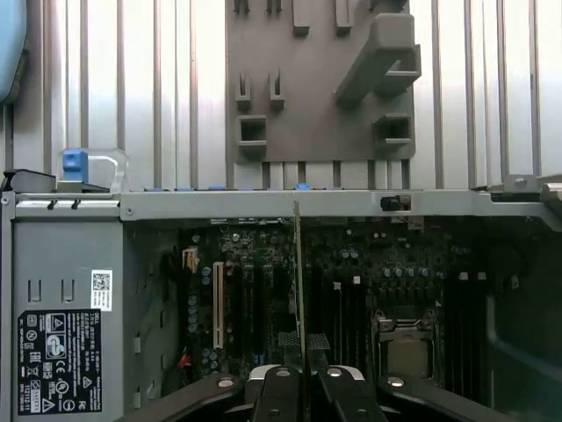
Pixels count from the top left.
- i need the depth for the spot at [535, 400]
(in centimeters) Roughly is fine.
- 31 centimeters
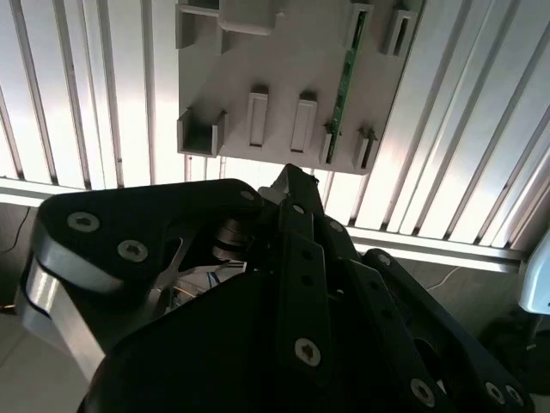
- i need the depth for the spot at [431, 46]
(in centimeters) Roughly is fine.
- 31 centimeters
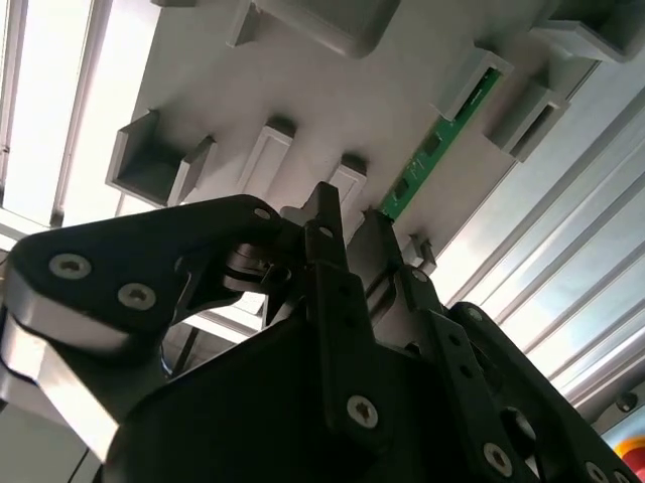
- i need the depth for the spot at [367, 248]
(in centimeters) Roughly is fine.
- 15 centimeters
